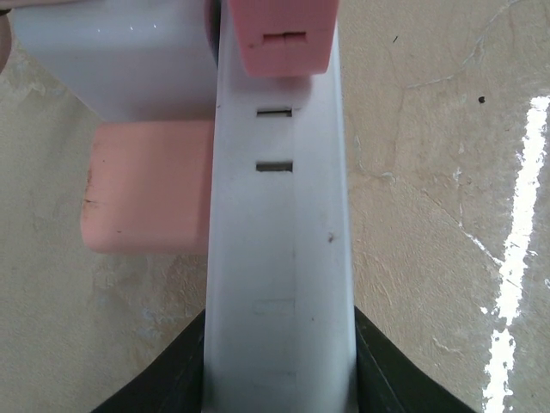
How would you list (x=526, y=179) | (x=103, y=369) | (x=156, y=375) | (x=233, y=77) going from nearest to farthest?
(x=156, y=375) → (x=233, y=77) → (x=526, y=179) → (x=103, y=369)

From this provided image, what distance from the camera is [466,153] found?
14.8 centimetres

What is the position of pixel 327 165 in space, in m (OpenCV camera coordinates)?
(0.011, -0.009, 0.072)

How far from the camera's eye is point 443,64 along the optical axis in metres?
0.159

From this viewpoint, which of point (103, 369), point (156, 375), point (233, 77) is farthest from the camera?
point (103, 369)

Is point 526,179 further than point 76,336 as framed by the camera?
No

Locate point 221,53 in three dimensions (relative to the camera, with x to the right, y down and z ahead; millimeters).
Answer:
(-14, -39, 85)

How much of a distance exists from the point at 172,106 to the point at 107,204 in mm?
39

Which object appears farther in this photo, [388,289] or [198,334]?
[388,289]

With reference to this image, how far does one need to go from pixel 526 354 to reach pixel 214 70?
15.3 centimetres

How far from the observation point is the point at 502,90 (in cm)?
15.1

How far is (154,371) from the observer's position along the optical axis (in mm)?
61

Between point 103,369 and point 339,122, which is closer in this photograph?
point 339,122

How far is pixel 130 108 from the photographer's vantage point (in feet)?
0.379

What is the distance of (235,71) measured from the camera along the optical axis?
0.267ft

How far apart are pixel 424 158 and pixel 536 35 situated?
0.077 m

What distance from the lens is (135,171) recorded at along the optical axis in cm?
9.8

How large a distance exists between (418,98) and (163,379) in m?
0.156

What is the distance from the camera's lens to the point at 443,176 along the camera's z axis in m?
0.148

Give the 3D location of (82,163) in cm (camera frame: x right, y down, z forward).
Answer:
(-11.3, -2.6, 19.3)

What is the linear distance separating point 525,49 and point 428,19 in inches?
1.80

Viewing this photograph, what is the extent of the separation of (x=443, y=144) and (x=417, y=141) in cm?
1.2

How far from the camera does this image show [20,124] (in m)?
0.210
